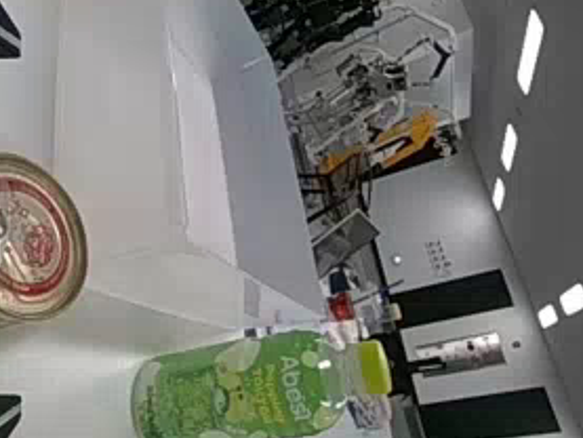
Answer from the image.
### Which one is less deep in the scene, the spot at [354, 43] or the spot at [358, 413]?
spot at [358, 413]

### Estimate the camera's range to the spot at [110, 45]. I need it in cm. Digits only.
27.8

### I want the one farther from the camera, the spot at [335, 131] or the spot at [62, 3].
spot at [335, 131]

